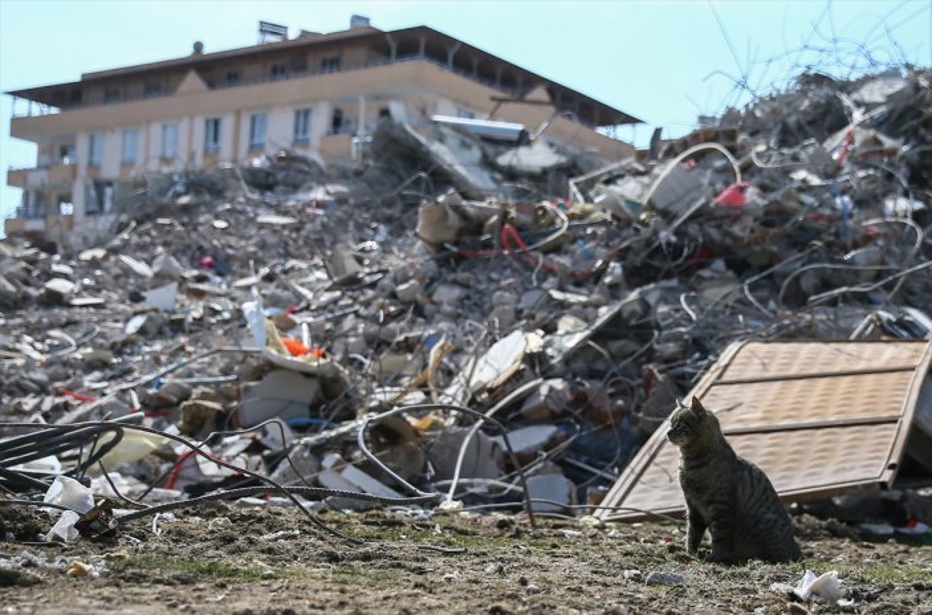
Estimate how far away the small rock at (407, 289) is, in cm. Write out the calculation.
Endpoints: (394, 291), (424, 291)
True span ≈ 29.9 cm
Span in the image = 424 − 394 = 30 px
Focal length ≈ 1210 px
Distance = focal length × true span ÷ span in the image = 1210 × 29.9 ÷ 30 = 1206.0 cm
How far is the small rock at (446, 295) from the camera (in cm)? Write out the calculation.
Endpoints: (432, 293), (466, 293)
True span ≈ 34.3 cm
Span in the image = 466 − 432 = 34 px
Distance = focal length × true span ÷ span in the image = 1210 × 34.3 ÷ 34 = 1220.7 cm
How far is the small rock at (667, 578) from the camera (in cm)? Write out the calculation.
Endpoints: (645, 578), (684, 580)
True span ≈ 15.9 cm
Span in the image = √((684 − 645)² + (580 − 578)²) = 39 px
Distance = focal length × true span ÷ span in the image = 1210 × 15.9 ÷ 39 = 493.3 cm
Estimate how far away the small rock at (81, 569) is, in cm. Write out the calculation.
Endpoints: (67, 569), (92, 569)
True span ≈ 8.5 cm
Span in the image = 92 − 67 = 25 px
Distance = focal length × true span ÷ span in the image = 1210 × 8.5 ÷ 25 = 411.4 cm
